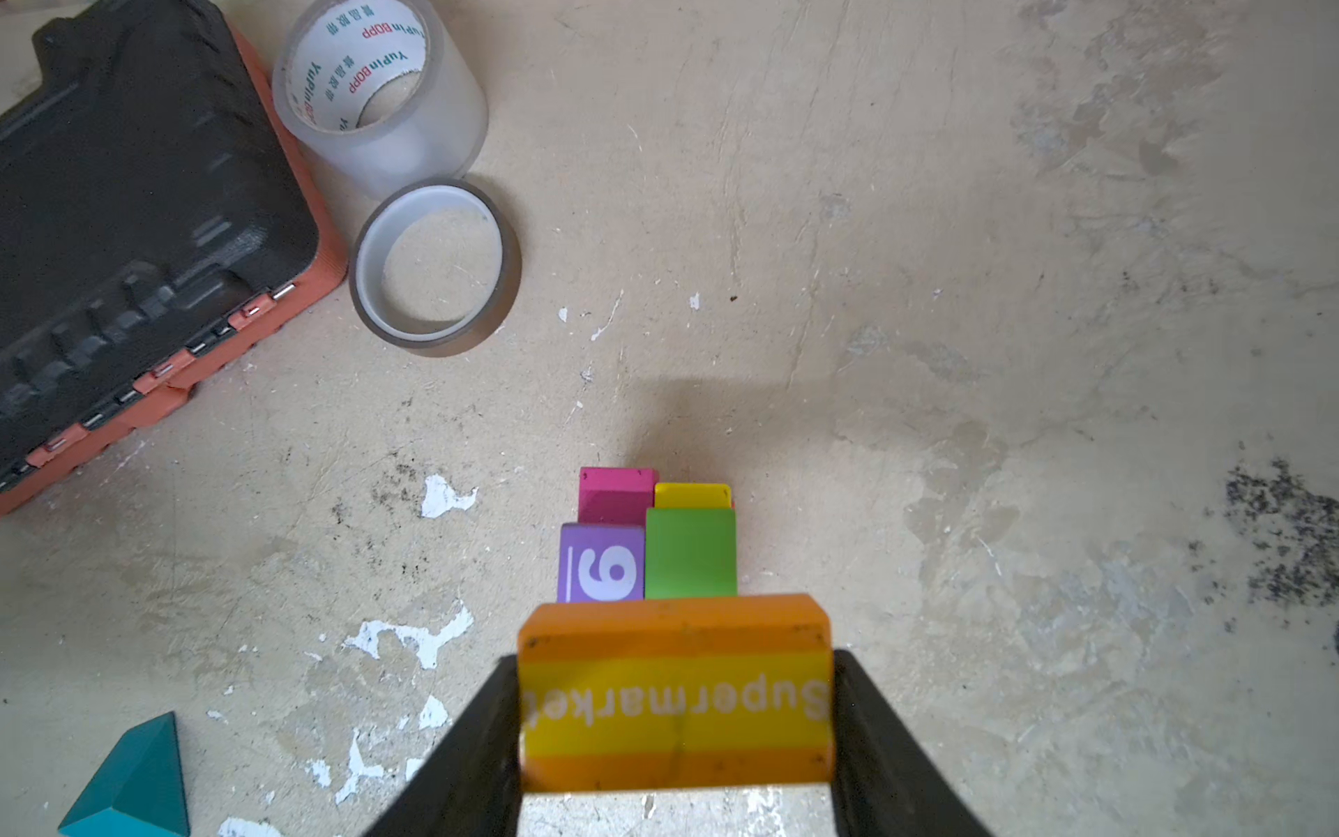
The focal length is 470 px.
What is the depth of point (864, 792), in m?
0.07
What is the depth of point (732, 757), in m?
0.08
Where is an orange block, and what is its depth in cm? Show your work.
Position in the image: (736, 687)
Opposite edges: (522, 699), (831, 687)
Span in pixels = sqrt((831 - 522)**2 + (699 - 687)**2) = 309 px
Real span ~ 5.5 cm
Distance = focal length * real span / span in pixels = 470 * 5.5 / 309 = 8.4 cm
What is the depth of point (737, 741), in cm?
8.3
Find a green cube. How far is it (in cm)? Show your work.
Position in the image: (690, 536)
Opposite edges: (646, 553), (736, 553)
Span in pixels = 736 - 646 = 90 px
Real span ~ 3.0 cm
Distance = focal length * real span / span in pixels = 470 * 3.0 / 90 = 15.7 cm
